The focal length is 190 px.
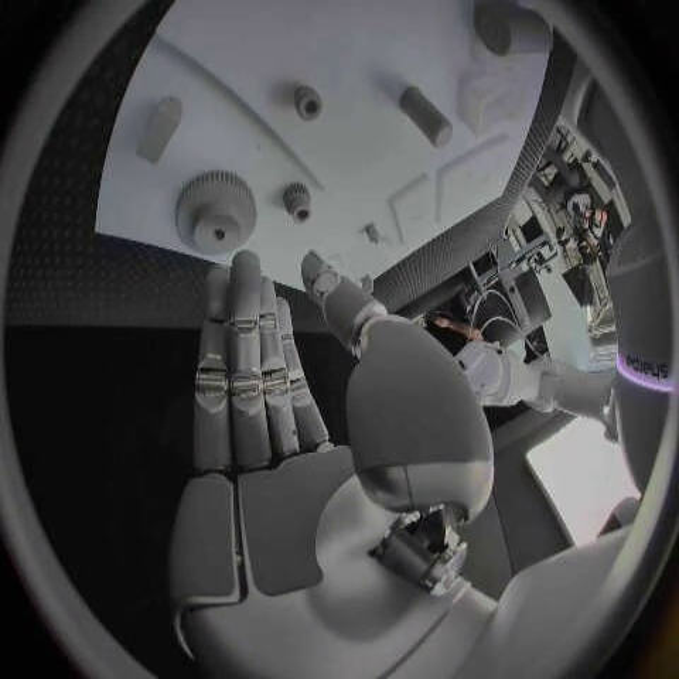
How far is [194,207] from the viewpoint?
94 millimetres

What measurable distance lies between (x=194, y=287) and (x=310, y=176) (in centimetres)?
15.4

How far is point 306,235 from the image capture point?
0.616 feet

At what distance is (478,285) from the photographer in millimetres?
1012

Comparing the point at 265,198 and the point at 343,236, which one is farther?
the point at 343,236

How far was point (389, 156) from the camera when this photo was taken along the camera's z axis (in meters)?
0.126

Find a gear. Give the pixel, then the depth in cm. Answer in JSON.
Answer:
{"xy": [217, 210], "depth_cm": 9.9}

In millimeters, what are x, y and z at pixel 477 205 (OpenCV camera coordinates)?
(248, -185, 243)

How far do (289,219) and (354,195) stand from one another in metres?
0.065

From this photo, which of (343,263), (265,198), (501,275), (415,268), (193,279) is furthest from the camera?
(501,275)

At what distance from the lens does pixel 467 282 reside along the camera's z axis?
3.828 ft

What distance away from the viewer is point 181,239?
11.3 cm

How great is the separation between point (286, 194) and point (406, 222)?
16.6cm

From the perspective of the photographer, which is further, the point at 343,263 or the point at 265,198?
the point at 343,263

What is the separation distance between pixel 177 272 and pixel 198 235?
7.0 cm

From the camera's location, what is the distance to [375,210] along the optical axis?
193 millimetres

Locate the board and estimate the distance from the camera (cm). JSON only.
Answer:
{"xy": [354, 156], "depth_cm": 11.6}

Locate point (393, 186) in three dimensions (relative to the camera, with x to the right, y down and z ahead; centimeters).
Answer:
(6.2, -12.7, 16.7)

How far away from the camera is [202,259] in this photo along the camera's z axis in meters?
0.149
